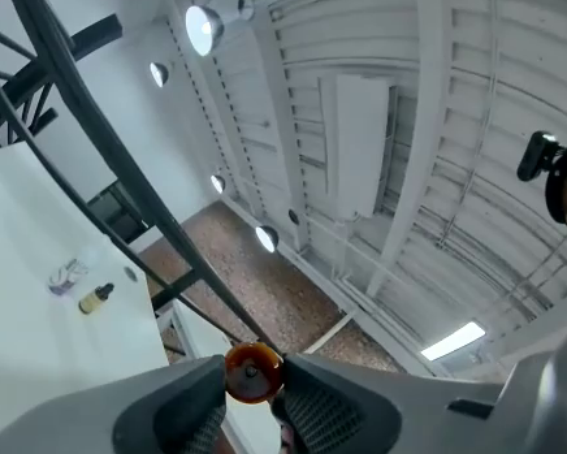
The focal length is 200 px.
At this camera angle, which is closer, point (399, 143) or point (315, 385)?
point (315, 385)

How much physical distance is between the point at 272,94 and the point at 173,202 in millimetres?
4670

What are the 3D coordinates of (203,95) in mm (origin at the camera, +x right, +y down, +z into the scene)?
(-1951, -3520, 4475)

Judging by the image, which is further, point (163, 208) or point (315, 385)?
point (163, 208)

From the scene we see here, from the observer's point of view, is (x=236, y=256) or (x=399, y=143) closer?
(x=399, y=143)

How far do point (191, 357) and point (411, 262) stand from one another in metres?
2.760

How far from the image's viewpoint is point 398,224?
201.2cm

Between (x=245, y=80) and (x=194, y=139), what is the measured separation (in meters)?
2.898

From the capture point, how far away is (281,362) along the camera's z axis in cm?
9.1

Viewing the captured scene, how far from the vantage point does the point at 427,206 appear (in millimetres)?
1929

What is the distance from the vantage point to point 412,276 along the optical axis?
2.514m

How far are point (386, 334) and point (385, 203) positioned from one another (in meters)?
2.367

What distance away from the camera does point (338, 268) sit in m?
3.749

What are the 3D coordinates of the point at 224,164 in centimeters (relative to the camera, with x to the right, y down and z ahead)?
(-187.6, -207.8, 616.0)

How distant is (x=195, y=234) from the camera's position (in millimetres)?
5780

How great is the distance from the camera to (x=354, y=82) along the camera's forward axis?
1.483 metres

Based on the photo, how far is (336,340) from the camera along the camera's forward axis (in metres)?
3.292

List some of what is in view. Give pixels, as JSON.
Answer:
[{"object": "held bottle", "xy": [254, 372]}, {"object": "ceiling lamps", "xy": [202, 25]}]
